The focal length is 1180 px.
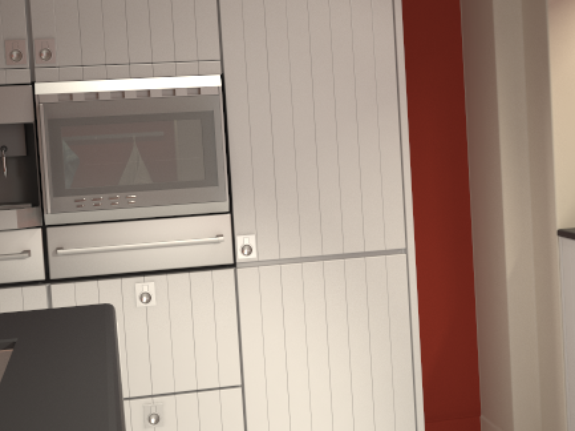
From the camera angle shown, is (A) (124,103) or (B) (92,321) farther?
(A) (124,103)

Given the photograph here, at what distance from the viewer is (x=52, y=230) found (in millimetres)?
4070

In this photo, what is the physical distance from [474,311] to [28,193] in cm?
197

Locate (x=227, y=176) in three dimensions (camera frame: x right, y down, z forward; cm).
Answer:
(-21, -14, 430)

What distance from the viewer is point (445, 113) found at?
5.00 metres

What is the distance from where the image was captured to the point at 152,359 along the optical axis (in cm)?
415

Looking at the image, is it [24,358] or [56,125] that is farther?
[56,125]

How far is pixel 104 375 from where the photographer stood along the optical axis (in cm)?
224

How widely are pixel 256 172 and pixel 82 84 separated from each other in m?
0.65

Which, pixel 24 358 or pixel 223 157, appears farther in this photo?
pixel 223 157

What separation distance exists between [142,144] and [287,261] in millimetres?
657

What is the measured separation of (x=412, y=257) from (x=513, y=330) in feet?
2.21

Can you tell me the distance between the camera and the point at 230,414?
4.20 metres

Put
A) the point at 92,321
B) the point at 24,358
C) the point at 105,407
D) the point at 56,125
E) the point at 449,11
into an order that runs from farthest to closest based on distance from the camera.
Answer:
the point at 449,11, the point at 56,125, the point at 92,321, the point at 24,358, the point at 105,407

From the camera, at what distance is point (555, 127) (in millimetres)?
4350

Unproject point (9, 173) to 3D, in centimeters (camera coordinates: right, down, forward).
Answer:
(-96, -15, 424)

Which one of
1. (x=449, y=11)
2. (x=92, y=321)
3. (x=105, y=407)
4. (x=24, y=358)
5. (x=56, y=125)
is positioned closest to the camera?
(x=105, y=407)

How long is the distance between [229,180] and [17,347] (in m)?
1.75

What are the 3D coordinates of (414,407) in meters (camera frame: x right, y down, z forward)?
(0.47, 0.71, 4.34)

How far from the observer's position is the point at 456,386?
201 inches

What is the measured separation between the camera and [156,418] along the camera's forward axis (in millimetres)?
4176

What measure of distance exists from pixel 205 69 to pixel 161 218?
1.75ft

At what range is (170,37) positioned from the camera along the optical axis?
4.08 m
